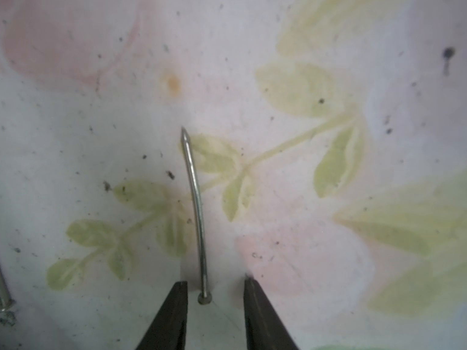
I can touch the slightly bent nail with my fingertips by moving 9 mm left, 38 mm up and 11 mm forward.
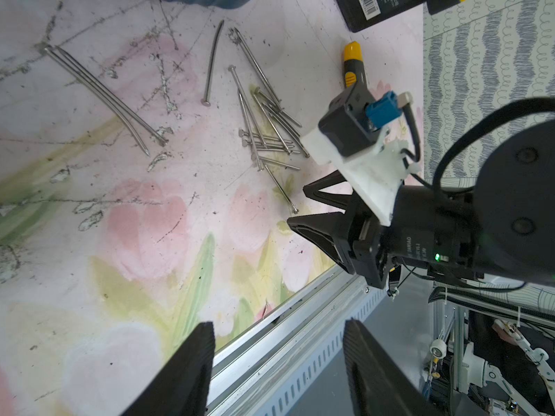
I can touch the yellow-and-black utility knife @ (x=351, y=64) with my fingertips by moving 102 mm right, 102 mm up and 308 mm forward.
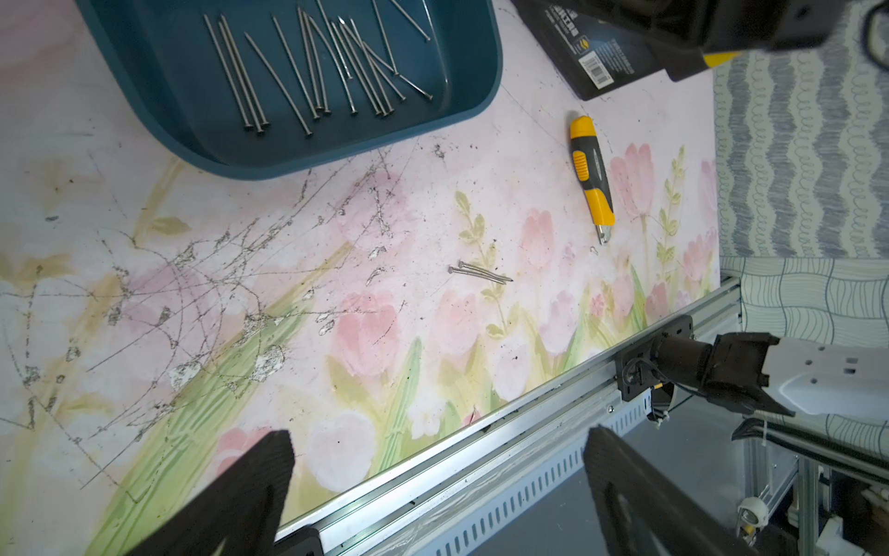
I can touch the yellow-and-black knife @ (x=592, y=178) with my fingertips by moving 189 mm right, 10 mm up and 328 mm forward.
